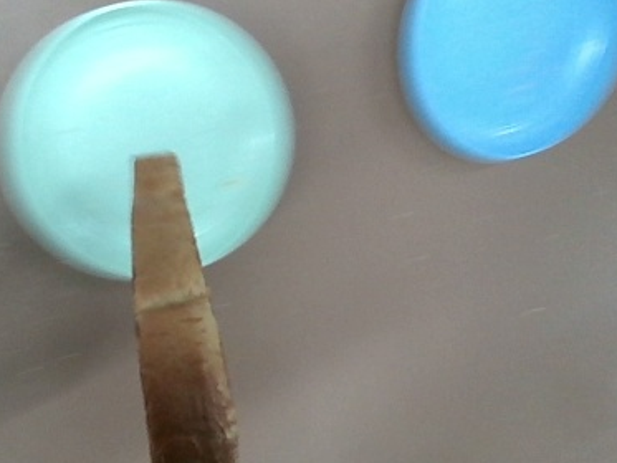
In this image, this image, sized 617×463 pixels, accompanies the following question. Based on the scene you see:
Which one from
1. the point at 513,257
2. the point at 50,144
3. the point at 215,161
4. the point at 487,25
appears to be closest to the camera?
the point at 50,144

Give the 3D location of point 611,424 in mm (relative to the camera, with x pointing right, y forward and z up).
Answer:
(325, 723, -209)

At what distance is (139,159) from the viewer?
8.39 inches

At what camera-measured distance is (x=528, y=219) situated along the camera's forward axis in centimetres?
60.0

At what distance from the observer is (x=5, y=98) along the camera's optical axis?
42.4 cm

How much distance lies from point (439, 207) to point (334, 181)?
0.330 feet

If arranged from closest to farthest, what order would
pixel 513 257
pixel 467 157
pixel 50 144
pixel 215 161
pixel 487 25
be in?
pixel 50 144 → pixel 215 161 → pixel 487 25 → pixel 467 157 → pixel 513 257

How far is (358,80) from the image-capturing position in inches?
19.96

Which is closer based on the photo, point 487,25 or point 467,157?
point 487,25

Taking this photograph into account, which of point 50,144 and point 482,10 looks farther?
point 482,10

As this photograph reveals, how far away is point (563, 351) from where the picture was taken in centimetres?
66.5

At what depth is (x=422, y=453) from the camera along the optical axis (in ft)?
2.140

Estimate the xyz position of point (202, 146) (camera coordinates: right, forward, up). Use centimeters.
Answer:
(-8.0, 47.8, 6.4)

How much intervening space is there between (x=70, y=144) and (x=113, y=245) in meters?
0.079

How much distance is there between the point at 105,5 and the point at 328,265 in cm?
26.8

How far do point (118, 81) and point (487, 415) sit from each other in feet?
1.577

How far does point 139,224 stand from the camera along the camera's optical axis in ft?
0.572

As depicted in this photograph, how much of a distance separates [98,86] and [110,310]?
175mm

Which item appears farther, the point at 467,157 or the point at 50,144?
the point at 467,157

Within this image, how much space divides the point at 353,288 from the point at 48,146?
0.278 m

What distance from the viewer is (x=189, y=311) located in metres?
0.146

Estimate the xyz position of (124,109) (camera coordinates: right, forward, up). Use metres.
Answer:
(-0.132, 0.450, 0.087)

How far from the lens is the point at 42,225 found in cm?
43.8
